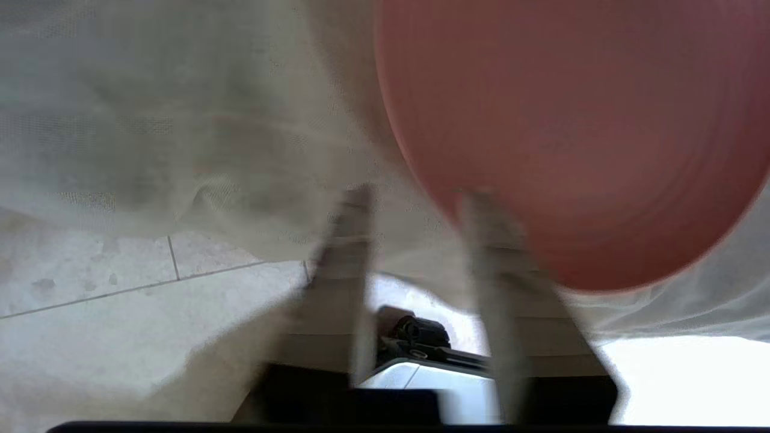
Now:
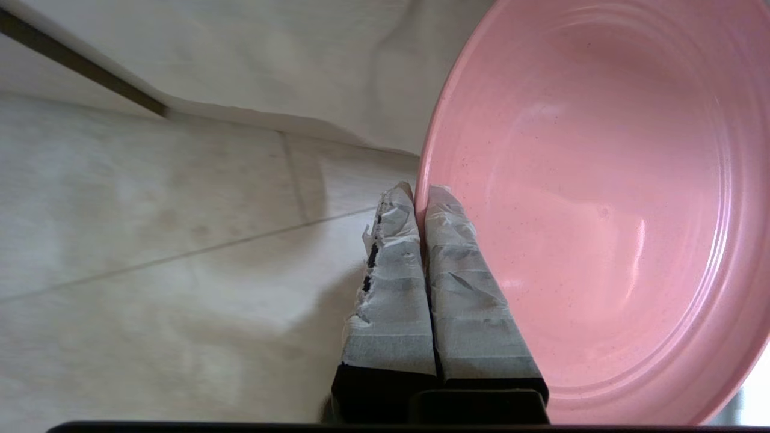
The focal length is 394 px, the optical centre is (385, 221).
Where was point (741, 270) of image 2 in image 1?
out of view
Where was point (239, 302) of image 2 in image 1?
[92, 365]
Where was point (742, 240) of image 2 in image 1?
out of view
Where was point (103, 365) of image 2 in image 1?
out of view
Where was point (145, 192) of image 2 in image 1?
out of view
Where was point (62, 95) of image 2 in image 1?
out of view
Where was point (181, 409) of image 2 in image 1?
out of view
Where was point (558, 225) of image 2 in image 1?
out of view
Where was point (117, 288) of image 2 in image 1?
out of view
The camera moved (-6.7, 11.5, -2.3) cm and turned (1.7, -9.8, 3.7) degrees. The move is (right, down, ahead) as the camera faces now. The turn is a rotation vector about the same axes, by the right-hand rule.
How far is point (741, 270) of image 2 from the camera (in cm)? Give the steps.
Same point in image 1: out of view, so can't triangulate
Estimated depth ≈ 18.7 cm
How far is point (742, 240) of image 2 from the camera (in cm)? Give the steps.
Same point in image 1: out of view, so can't triangulate
Estimated depth ≈ 18.9 cm
